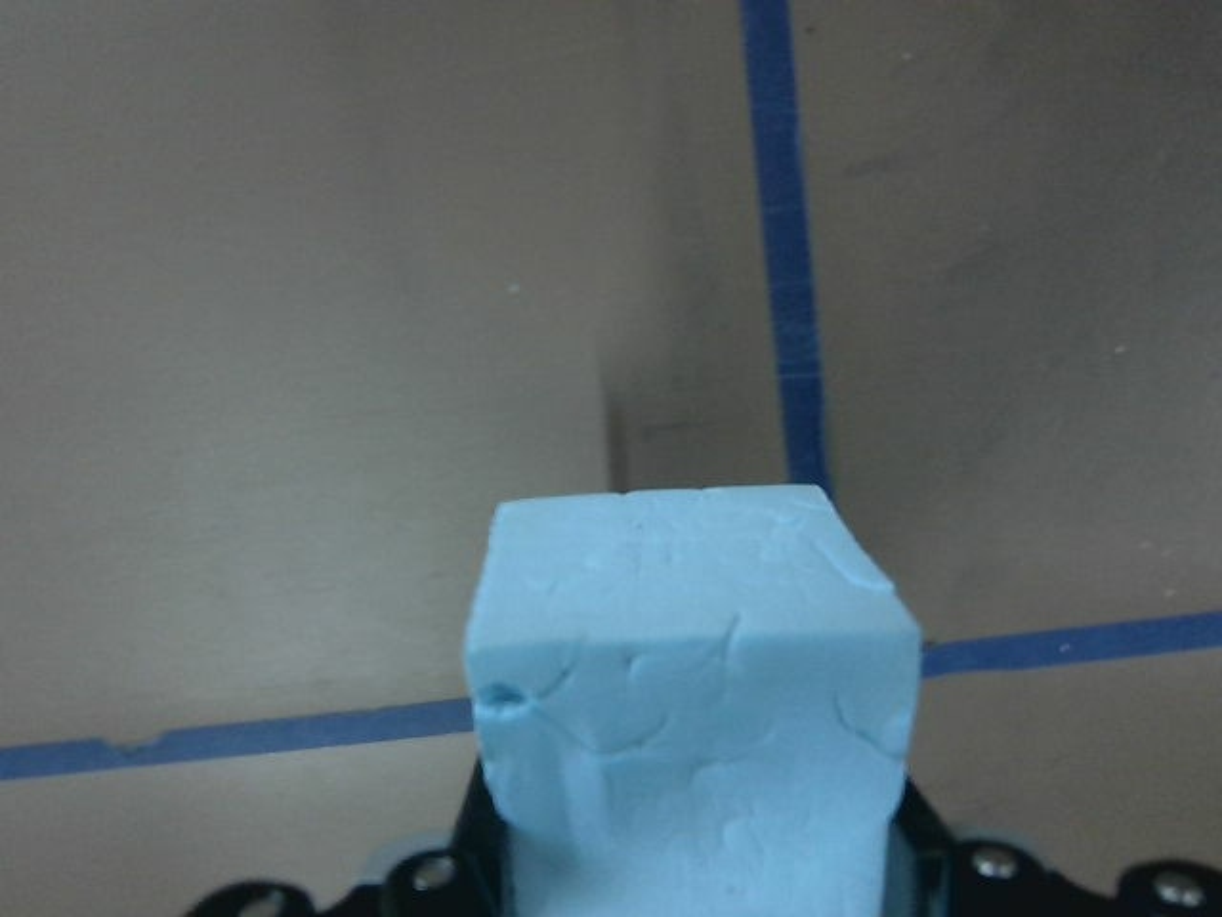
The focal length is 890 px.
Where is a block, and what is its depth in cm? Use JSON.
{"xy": [694, 660], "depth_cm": 11.3}
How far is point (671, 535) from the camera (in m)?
0.141
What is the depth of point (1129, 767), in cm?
22.7
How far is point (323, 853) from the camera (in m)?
0.241
